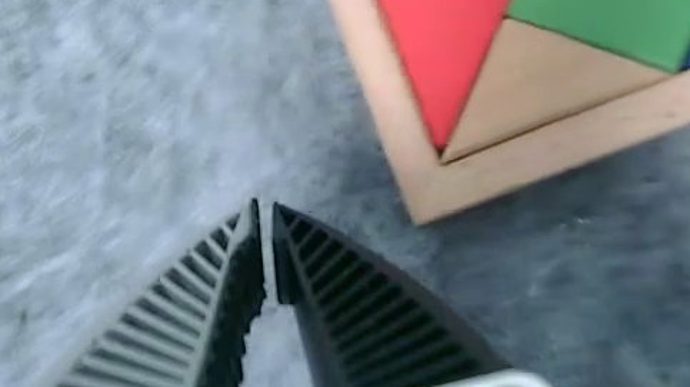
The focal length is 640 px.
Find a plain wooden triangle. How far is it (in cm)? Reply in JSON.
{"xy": [539, 77], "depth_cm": 13.0}
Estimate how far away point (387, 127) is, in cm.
13.9
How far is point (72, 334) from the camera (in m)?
0.15
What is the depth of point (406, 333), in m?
0.09
